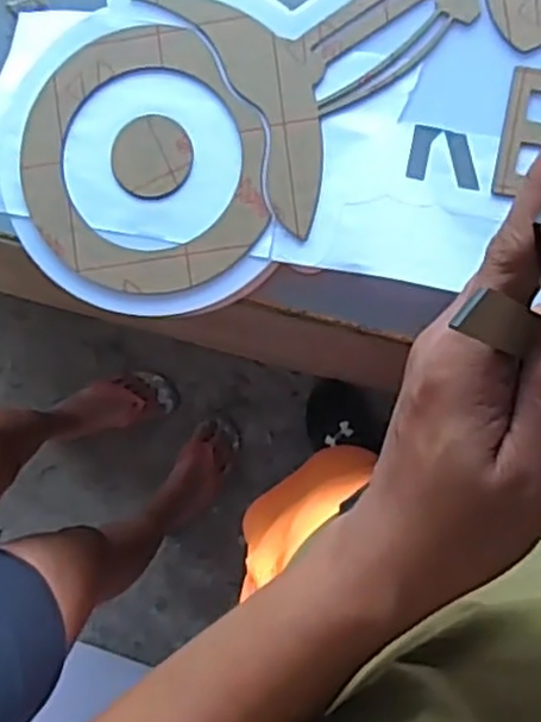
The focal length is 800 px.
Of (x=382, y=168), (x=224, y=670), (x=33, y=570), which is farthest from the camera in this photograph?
(x=33, y=570)

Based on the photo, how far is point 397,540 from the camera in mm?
288

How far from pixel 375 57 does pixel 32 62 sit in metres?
0.308

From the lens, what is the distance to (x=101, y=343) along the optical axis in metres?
1.573

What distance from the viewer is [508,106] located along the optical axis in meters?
0.669

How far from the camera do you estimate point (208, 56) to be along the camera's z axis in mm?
700

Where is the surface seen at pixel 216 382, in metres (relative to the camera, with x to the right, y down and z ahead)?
(-0.104, 0.040, 1.557)

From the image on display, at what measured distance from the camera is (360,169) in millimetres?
687

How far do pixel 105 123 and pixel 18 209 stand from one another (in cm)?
11.1

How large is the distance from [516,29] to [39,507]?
1.212 metres

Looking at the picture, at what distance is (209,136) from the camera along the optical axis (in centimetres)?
69.8

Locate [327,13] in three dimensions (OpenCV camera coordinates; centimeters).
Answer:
(5.0, -30.2, 68.9)

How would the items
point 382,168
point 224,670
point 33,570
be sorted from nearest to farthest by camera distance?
point 224,670 → point 382,168 → point 33,570

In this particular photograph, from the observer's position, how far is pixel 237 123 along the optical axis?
0.696 metres

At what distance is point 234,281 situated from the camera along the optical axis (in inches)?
27.76

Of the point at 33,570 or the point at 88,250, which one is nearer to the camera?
the point at 88,250

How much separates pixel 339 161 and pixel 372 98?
0.202ft

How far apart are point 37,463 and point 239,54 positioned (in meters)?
1.040

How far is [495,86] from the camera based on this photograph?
0.671 meters

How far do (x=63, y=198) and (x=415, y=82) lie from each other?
0.324 meters

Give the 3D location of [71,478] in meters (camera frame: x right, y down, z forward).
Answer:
(-0.375, 0.221, 1.520)

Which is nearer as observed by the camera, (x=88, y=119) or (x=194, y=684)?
(x=194, y=684)

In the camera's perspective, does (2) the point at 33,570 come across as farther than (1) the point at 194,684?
Yes
